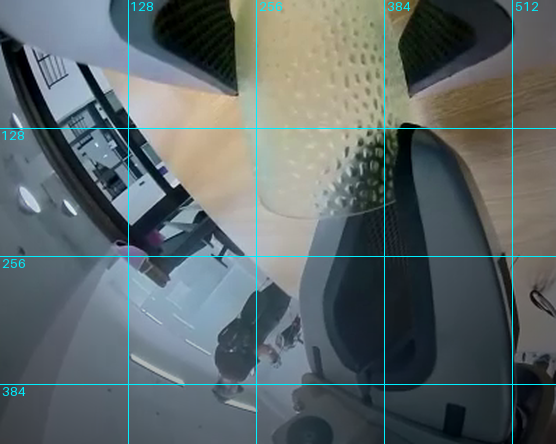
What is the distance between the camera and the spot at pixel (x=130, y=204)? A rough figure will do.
about 6.2 meters

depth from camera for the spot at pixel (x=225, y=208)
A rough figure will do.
about 0.5 meters

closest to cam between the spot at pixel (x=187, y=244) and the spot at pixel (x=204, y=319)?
the spot at pixel (x=187, y=244)

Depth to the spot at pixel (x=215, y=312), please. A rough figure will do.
about 5.4 meters

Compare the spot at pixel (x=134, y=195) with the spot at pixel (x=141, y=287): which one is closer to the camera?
the spot at pixel (x=141, y=287)

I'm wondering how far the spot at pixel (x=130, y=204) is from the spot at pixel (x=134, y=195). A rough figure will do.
about 0.3 meters

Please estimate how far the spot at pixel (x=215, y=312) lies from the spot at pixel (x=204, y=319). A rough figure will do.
about 0.3 meters

